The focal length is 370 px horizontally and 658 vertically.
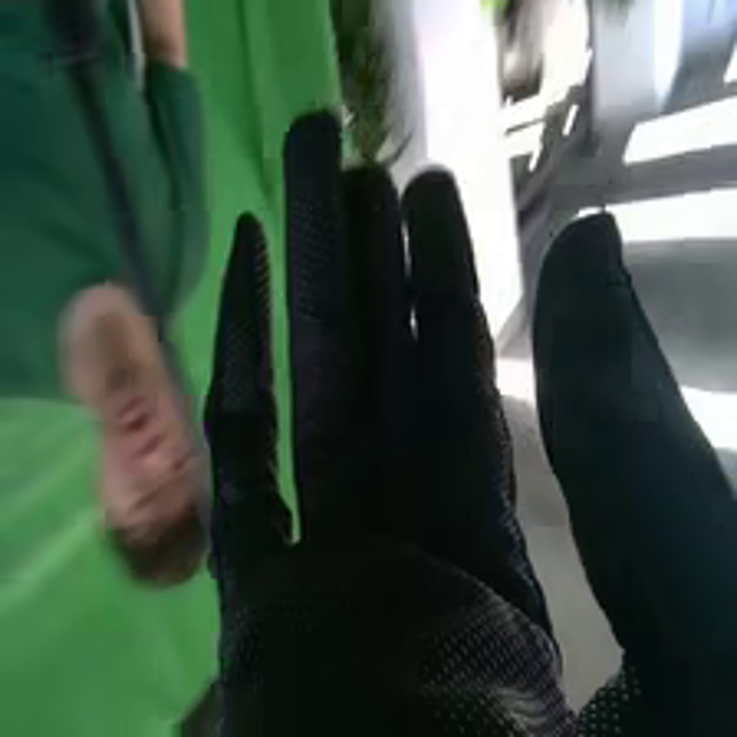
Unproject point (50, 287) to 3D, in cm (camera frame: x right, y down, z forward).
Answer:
(-51.3, -7.0, 58.8)

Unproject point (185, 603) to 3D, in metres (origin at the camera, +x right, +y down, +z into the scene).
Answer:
(-0.707, 0.508, 1.403)

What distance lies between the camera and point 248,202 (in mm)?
1149

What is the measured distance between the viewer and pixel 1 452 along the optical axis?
40.01 inches

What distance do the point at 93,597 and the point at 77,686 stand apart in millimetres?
154

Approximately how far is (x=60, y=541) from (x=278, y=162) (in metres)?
0.941

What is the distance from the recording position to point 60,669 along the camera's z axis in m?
1.141

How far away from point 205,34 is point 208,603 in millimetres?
1147

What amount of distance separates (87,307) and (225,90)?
2.012ft

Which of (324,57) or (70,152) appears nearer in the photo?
(70,152)

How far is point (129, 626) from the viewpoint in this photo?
127.2 cm

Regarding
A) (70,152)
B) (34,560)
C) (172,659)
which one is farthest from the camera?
(172,659)

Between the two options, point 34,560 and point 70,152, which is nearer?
point 70,152

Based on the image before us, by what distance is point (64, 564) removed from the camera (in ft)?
3.743

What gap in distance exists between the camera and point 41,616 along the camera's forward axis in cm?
110.5

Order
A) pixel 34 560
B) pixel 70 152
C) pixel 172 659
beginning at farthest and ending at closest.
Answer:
pixel 172 659 > pixel 34 560 > pixel 70 152

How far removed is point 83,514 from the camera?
117.4 cm

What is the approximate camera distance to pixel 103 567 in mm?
1216

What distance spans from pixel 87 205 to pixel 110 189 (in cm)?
3.8

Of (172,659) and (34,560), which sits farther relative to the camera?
(172,659)

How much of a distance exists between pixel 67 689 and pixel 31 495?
1.205ft

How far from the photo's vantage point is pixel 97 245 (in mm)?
611

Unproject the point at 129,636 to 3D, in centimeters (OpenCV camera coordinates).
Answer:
(-83.6, 52.6, 127.2)
